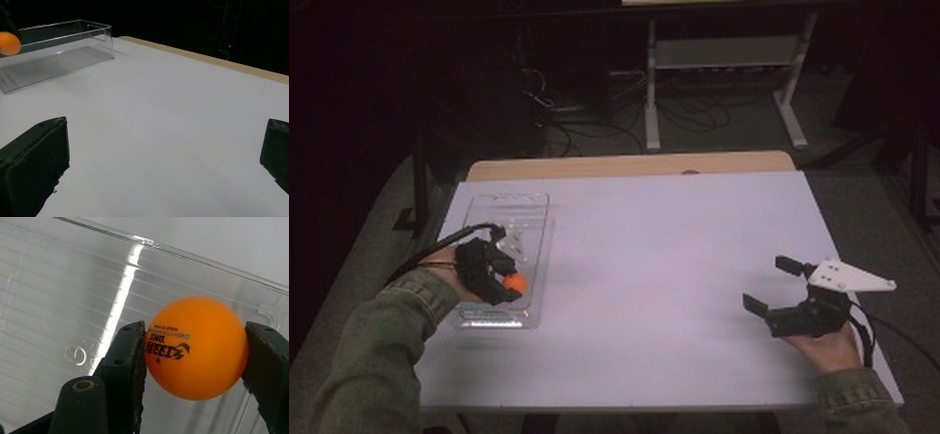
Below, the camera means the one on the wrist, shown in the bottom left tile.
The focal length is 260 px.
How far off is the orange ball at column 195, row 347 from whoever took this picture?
Estimated at 0.073 m.
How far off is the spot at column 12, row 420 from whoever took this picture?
Estimated at 0.222 m.
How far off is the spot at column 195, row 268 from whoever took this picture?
Estimated at 0.179 m.
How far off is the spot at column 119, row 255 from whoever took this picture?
Estimated at 0.192 m.
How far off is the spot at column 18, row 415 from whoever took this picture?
Estimated at 0.220 m.
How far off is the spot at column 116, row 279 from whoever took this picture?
Estimated at 0.193 m.
